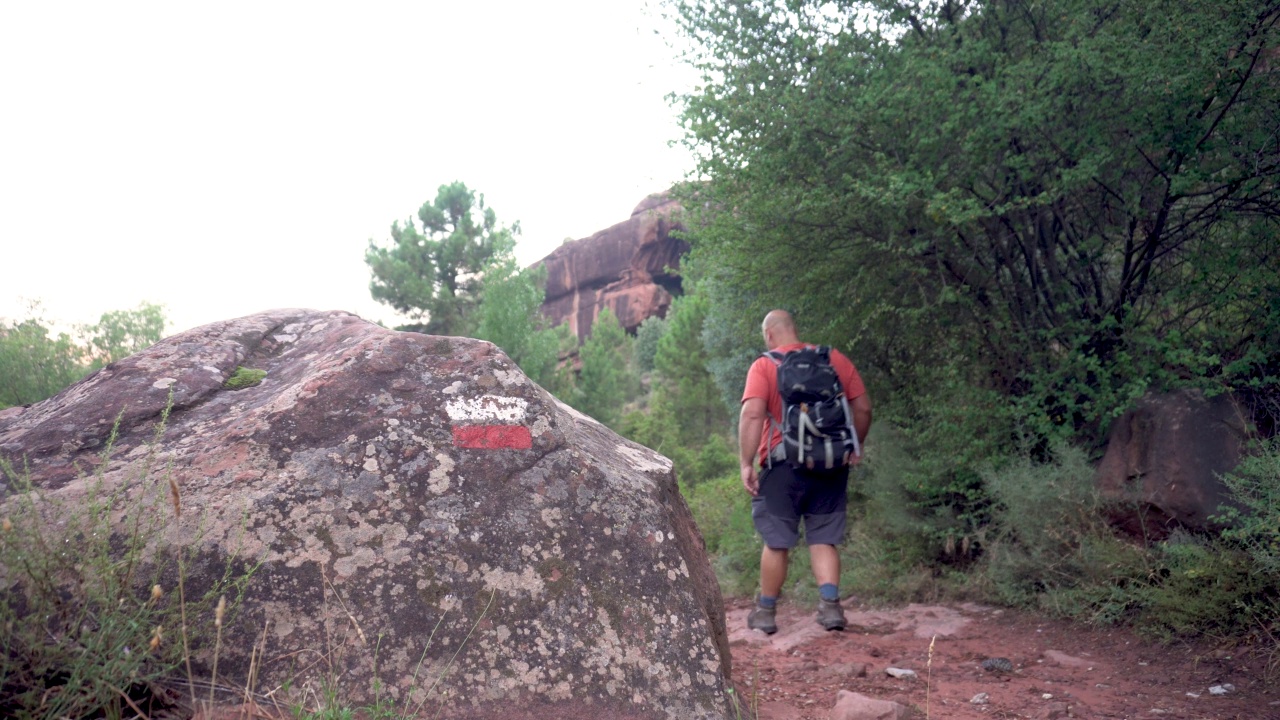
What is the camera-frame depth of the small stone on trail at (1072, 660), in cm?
502.0
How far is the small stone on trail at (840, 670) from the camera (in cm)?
460.5
